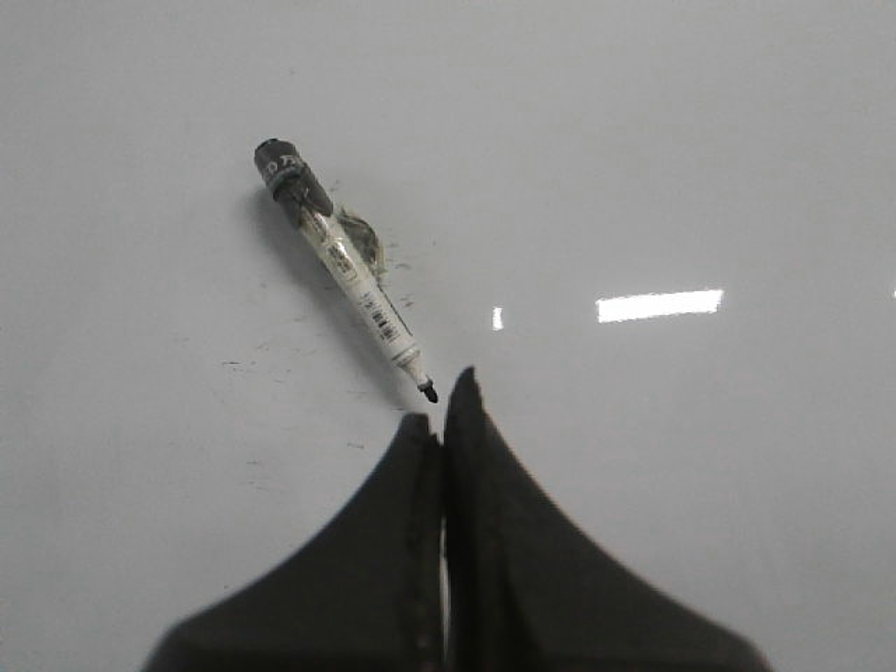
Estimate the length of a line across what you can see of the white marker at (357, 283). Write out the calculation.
True size ≈ 13.7 cm
Opposite edges: (265, 141), (434, 402)
Size in pixels = sqrt((434 - 265)^2 + (402 - 141)^2) = 311 px
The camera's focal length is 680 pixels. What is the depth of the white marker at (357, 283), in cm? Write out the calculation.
Depth = focal length * true size / size in pixels = 680 * 13.7 / 311 = 30.0 cm
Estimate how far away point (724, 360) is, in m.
0.32
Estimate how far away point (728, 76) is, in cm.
33.5
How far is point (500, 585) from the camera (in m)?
0.07
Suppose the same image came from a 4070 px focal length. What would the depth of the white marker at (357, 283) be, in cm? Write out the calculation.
Depth = focal length * true size / size in pixels = 4070 * 13.7 / 311 = 179.3 cm
